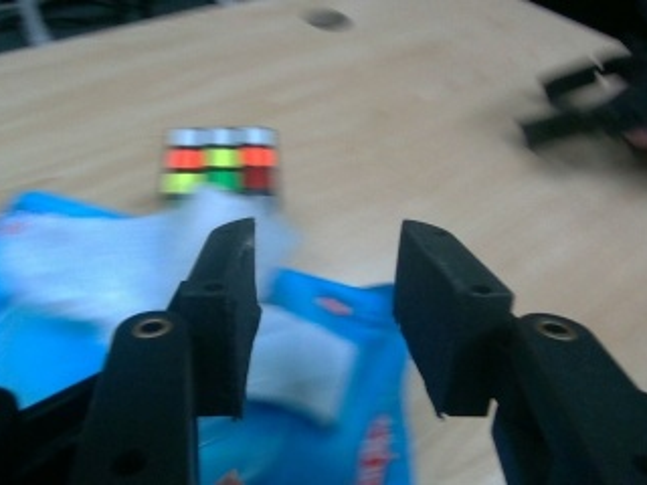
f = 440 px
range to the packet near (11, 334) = 20.9 centimeters.
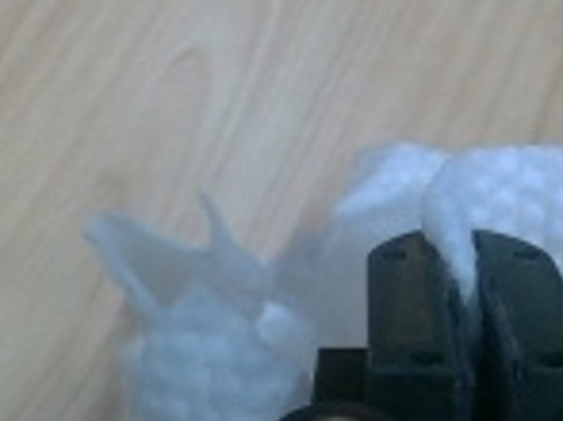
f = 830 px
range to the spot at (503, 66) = 22.6 centimeters.
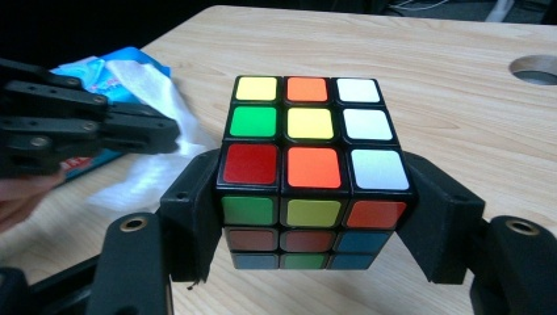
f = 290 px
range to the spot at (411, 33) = 34.9 centimeters.
